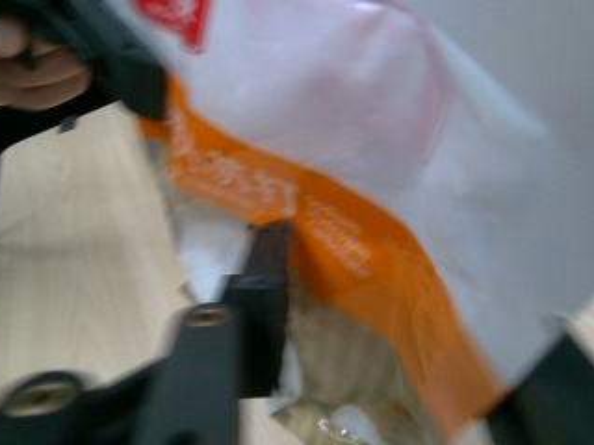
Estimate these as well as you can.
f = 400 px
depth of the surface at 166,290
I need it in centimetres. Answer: 26.9 cm
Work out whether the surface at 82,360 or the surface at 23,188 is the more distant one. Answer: The surface at 23,188
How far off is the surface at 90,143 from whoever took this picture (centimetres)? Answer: 48.4 cm
